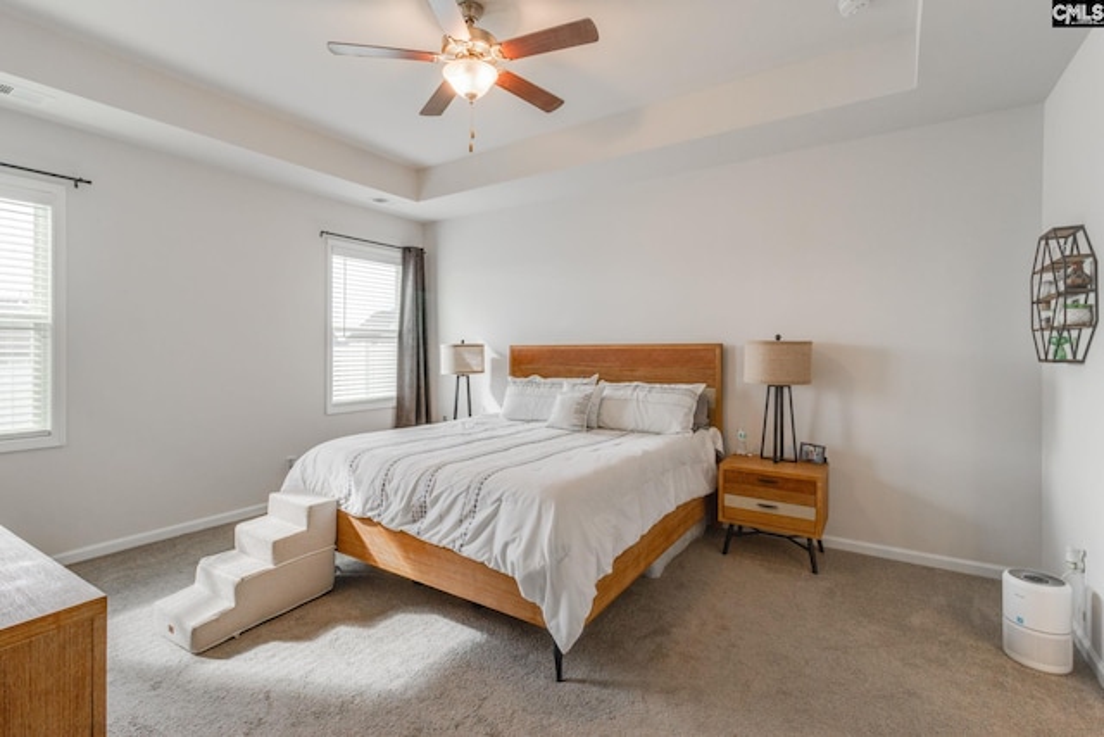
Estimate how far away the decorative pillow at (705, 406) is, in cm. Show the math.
Opposite edges: (707, 387), (702, 429)
True span ≈ 30.7 cm
Span in the image = √((707 - 702)² + (429 - 387)²) = 42 px
Focal length ≈ 520 px
Distance = focal length × true span / span in the image = 520 × 30.7 / 42 = 380.1 cm
